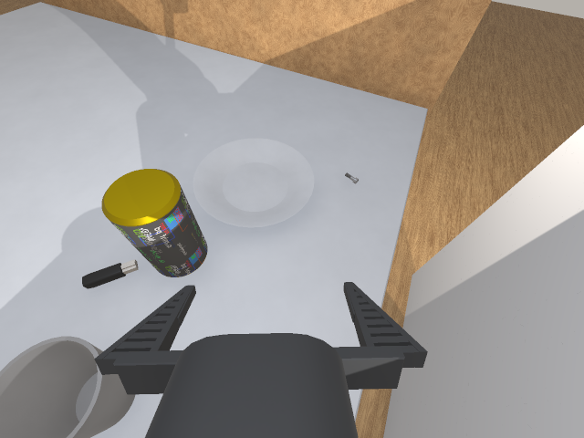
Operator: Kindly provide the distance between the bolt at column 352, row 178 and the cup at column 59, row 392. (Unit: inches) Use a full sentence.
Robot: The bolt at column 352, row 178 and the cup at column 59, row 392 sit about 16.2 inches from each other.
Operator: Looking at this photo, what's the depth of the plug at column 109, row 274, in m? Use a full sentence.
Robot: From the lens, the plug at column 109, row 274 is about 0.297 meters away.
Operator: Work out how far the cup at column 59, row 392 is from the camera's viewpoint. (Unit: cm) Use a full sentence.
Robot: The cup at column 59, row 392 appears at a camera distance of 22.3 centimeters.
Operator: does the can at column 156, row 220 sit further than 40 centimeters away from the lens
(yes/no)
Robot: no
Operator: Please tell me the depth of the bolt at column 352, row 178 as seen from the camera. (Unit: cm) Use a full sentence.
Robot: The distance between the lens and the bolt at column 352, row 178 is 41.0 centimeters.
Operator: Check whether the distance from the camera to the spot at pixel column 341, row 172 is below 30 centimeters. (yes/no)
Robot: no
